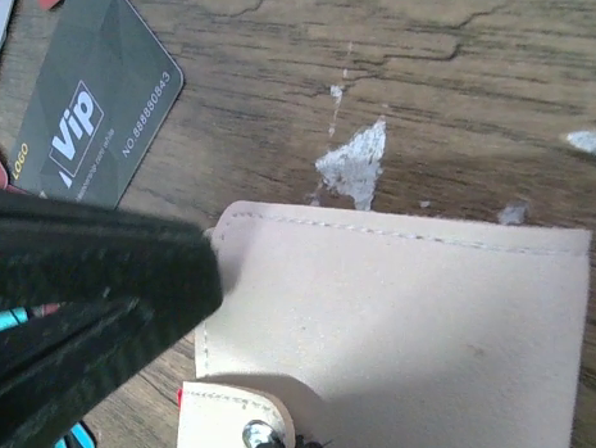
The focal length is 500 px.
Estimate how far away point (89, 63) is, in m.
0.142
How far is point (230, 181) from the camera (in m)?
0.118
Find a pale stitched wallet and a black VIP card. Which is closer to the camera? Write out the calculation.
Pale stitched wallet: pixel (415, 342), depth ~ 8.1 cm
Black VIP card: pixel (108, 86), depth ~ 13.8 cm
Depths: 8.1 < 13.8
Answer: pale stitched wallet
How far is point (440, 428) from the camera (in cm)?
8.0
